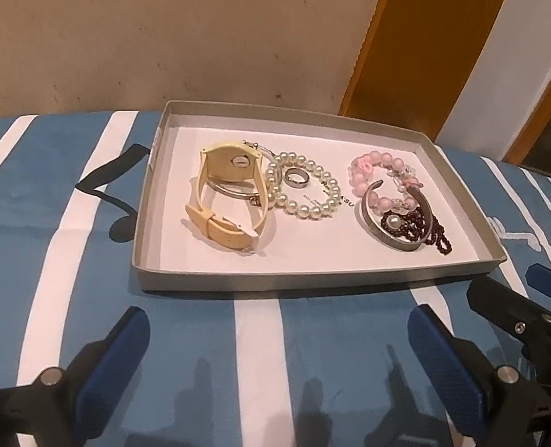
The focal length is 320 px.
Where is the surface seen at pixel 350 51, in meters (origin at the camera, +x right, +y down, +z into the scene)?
(0.089, -0.204, 0.326)

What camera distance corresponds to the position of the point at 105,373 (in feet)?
0.224

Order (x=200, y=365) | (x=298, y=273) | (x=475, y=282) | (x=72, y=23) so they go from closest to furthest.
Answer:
(x=475, y=282)
(x=200, y=365)
(x=298, y=273)
(x=72, y=23)

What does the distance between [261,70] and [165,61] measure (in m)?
0.112

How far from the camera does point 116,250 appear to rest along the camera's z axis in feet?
0.629

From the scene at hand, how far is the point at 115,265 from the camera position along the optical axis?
7.27 inches

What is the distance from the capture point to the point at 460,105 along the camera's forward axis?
1.267ft

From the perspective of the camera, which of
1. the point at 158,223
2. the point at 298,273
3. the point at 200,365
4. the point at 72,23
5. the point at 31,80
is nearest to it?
the point at 200,365

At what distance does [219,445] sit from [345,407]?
0.074m

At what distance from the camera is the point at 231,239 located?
0.201 m

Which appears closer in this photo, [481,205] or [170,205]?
[170,205]

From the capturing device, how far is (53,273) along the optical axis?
168 mm

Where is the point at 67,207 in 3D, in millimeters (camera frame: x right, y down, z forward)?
(-160, -12, 204)

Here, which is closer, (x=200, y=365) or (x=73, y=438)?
(x=73, y=438)

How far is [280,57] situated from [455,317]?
319mm

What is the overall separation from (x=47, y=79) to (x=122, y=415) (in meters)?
0.377

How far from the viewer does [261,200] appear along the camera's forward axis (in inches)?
9.20

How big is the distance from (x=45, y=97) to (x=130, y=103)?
124mm

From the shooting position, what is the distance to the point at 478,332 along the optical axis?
0.671 feet

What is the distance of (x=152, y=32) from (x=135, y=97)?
0.086m

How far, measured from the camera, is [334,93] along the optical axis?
36.9cm

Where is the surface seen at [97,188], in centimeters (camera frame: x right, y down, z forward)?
(-14.3, -2.8, 22.3)

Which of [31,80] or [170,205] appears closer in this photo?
[170,205]
